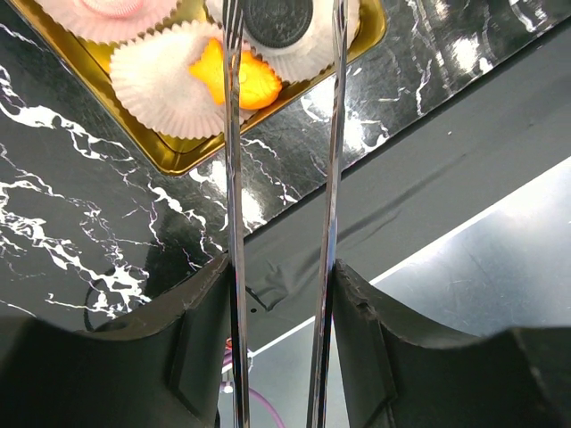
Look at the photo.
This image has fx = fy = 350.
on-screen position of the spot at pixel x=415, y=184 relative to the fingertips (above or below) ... above
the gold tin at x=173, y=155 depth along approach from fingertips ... 12 cm
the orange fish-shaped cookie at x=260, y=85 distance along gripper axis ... 13 cm
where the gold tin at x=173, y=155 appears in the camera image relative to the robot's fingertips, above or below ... above
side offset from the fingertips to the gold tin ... 8 cm to the left
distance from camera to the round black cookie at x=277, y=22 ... 23 cm
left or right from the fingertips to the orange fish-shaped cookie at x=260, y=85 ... left
